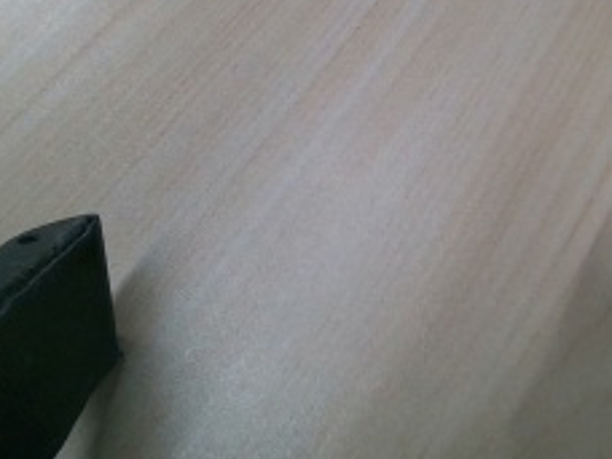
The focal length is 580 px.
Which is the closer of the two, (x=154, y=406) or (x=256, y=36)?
(x=154, y=406)

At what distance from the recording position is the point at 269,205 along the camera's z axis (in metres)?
0.114

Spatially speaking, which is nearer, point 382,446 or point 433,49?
point 382,446

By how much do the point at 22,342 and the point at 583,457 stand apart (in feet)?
0.277

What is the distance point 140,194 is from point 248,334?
0.117ft

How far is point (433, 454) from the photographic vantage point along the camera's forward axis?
95mm

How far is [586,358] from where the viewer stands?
0.327ft

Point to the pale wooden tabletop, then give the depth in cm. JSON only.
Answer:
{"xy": [331, 79], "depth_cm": 12.6}

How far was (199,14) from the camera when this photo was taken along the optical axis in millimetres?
135

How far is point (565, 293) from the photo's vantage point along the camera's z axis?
10.5 cm

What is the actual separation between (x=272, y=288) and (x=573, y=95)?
77 mm

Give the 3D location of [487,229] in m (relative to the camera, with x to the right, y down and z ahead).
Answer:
(0.035, 0.000, 0.111)

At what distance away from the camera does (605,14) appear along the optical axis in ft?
0.431

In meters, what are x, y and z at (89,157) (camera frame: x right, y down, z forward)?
(-0.044, -0.015, 0.120)

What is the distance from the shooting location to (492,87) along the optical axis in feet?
0.406

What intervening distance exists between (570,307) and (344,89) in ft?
0.207

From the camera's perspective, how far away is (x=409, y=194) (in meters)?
0.114
